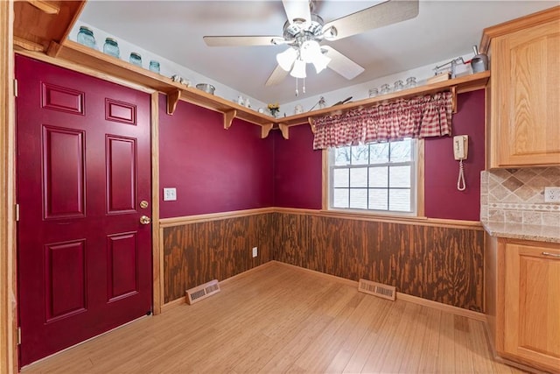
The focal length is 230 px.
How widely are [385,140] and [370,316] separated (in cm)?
183

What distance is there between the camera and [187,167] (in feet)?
8.36

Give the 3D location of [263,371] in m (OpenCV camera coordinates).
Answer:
(-0.11, 1.23, 1.56)

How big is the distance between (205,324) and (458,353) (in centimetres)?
201

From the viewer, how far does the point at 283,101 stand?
3.64 m

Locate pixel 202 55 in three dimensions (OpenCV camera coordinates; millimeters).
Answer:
(-780, -1322, 2354)

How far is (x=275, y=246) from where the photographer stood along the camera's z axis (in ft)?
11.9

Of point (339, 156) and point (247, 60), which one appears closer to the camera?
point (247, 60)

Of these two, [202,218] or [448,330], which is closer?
[448,330]

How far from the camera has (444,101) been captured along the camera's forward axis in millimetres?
2266

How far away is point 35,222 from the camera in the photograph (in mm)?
1610

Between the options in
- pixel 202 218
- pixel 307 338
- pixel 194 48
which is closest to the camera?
pixel 307 338

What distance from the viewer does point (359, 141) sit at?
2.80 m

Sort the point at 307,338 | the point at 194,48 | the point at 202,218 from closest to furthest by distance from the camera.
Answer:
the point at 307,338, the point at 194,48, the point at 202,218

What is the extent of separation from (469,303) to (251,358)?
206cm

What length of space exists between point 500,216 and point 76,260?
3.53m

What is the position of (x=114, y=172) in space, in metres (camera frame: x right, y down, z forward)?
(-1.40, -0.13, 1.98)

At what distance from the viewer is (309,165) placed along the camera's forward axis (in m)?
3.33

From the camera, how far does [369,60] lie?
2.44 metres

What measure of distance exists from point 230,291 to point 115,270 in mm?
1209

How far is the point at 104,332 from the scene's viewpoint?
1.93m

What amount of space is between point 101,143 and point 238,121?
5.21ft
